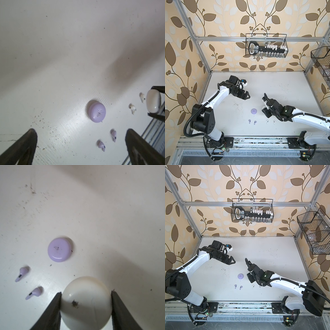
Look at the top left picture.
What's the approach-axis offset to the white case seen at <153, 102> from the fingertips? 3.4 in
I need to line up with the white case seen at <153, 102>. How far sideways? 5.7 in right
